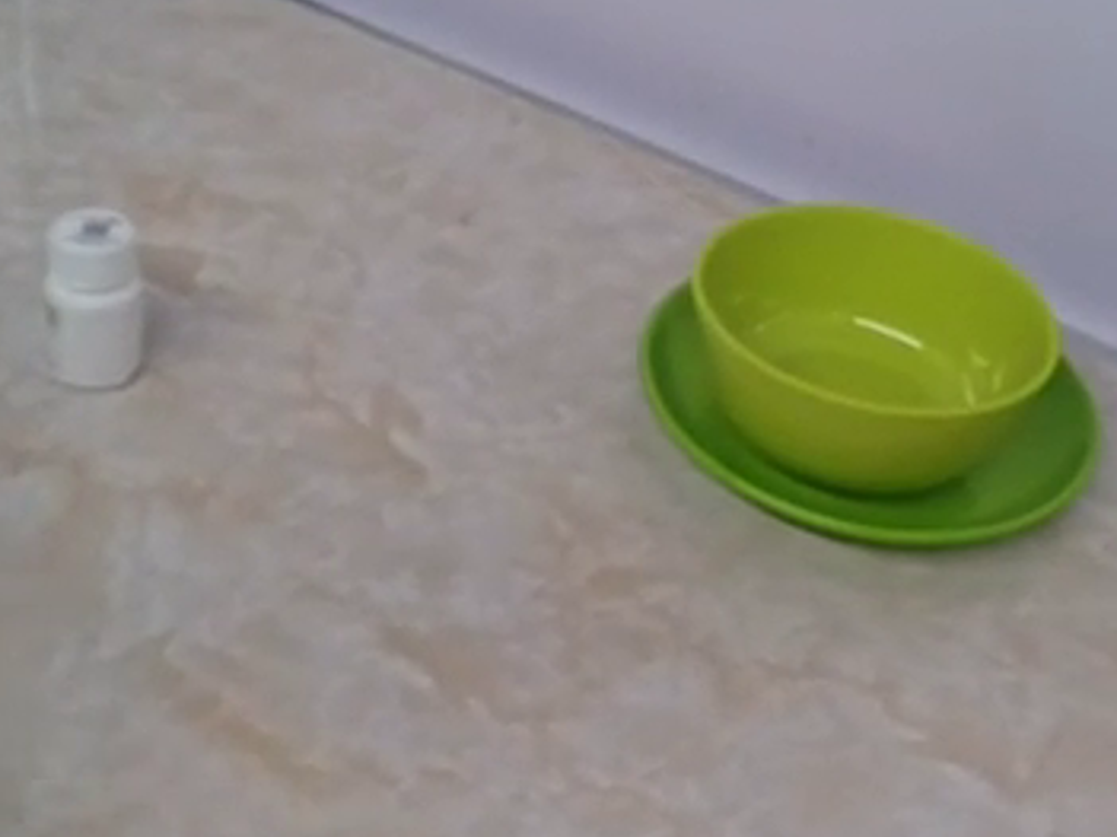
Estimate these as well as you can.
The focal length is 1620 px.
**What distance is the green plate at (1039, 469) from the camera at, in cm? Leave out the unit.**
50.9

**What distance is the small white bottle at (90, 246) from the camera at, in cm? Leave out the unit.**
45.5

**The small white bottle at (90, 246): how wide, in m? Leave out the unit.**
0.030

